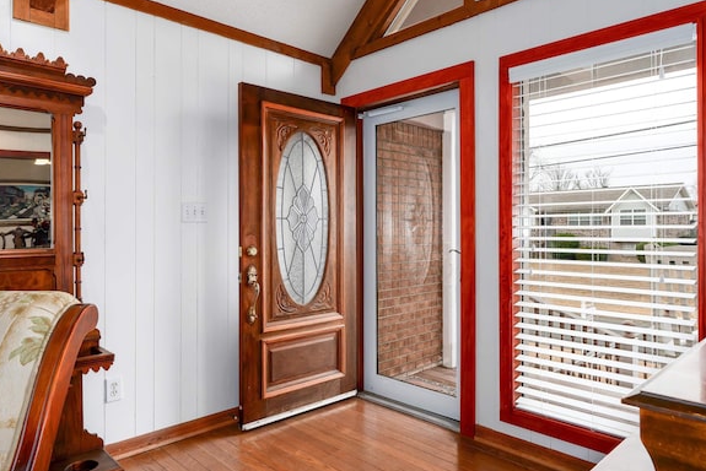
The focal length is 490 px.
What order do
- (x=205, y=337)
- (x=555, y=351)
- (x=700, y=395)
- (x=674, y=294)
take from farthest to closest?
1. (x=205, y=337)
2. (x=555, y=351)
3. (x=674, y=294)
4. (x=700, y=395)

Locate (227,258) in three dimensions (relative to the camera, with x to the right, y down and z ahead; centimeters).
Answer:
(-78, 14, 304)

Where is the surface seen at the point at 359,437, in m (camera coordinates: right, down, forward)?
(0.03, 1.16, 2.80)

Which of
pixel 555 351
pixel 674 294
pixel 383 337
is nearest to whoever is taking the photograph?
pixel 674 294

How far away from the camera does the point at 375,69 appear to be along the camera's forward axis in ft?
11.0

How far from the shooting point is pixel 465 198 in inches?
110

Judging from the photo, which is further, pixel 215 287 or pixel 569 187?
pixel 215 287

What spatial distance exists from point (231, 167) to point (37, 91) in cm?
113

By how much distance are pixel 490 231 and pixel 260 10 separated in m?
1.95

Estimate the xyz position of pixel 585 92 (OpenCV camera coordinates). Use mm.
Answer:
(1122, -692, 2372)

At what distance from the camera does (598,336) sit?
2307 millimetres

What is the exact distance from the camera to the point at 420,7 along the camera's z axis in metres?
3.15

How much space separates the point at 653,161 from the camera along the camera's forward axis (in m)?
2.17

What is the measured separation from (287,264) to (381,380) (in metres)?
1.10

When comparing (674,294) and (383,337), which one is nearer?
(674,294)

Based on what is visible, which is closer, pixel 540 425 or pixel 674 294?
pixel 674 294

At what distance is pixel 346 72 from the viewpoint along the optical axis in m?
3.56

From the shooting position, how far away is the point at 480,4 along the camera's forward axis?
273 cm

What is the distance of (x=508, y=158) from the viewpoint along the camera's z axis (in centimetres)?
260

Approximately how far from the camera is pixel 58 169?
2206mm

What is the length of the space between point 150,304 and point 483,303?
1.85m

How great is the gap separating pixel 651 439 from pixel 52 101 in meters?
2.49

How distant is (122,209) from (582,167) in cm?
237
